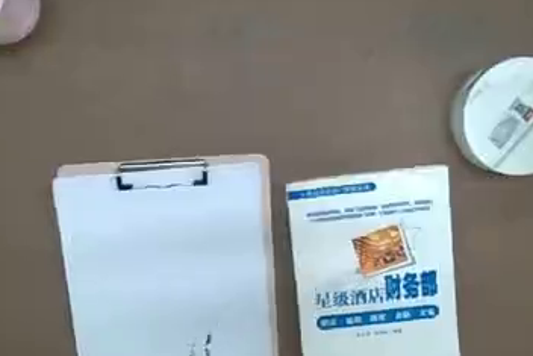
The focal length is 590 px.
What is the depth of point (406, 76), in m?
0.607
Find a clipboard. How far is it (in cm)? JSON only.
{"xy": [168, 249], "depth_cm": 62.8}
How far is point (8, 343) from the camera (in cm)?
65.0
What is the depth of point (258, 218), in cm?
62.3
